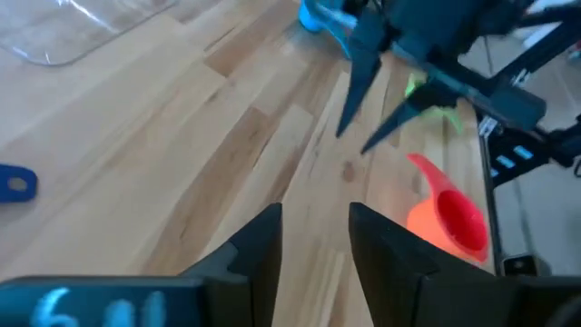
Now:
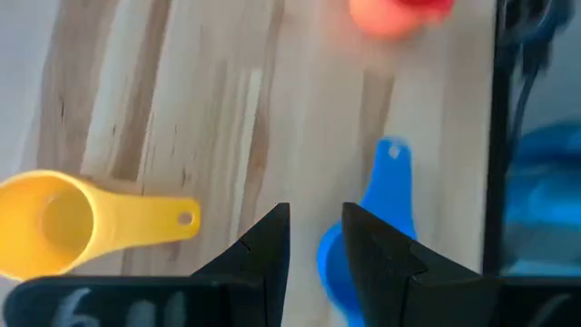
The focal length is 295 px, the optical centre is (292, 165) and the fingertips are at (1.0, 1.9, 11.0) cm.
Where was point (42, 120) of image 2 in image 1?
[164, 231]
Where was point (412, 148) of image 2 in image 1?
out of view
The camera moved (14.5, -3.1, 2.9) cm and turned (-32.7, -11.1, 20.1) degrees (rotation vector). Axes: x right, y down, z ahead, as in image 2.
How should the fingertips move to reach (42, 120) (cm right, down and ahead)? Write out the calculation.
Same point in image 1: (164, 231)
Lens distortion: small
Corrected for the turn = (164, 231) rotated by (32.7, 11.1, -20.1) degrees = (227, 91)
Shift in x = 227 − 42 = 185 px
Pixels from centre = 227 − 292 = -65 px
Depth = (focal length × move right − pixels from centre × move ahead) ÷ shift = (295 × 14.5 − (-65) × 2.9) ÷ 185 = (4277.5 − (-188.5)) ÷ 185 = 4466 ÷ 185 = 24.1 cm
Right of the camera ≈ -20.7 cm
Down from the camera ≈ -3.8 cm
Offset = (right, down, depth) − fingertips = (-20.7, -3.8, 24.1) − (1.0, 1.9, 11.0) = (-21.7, -5.7, 13.1) cm
Would the fingertips close on that exact spot? no
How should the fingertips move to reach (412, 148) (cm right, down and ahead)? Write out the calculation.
Same point in image 1: out of view, so can't triangulate
Depth ≈ 27.8 cm
Right of the camera = (x − centre x) × depth ÷ focal length = (412 − 292) × 27.8 ÷ 295 = 11.3 cm
Down from the camera = (y − centre y) × depth ÷ focal length = (148 − 165) × 27.8 ÷ 295 = -1.6 cm
Offset = (right, down, depth) − fingertips = (11.3, -1.6, 27.8) − (1.0, 1.9, 11.0) = (10.3, -3.5, 16.8) cm
Would the fingertips close on that exact spot? no
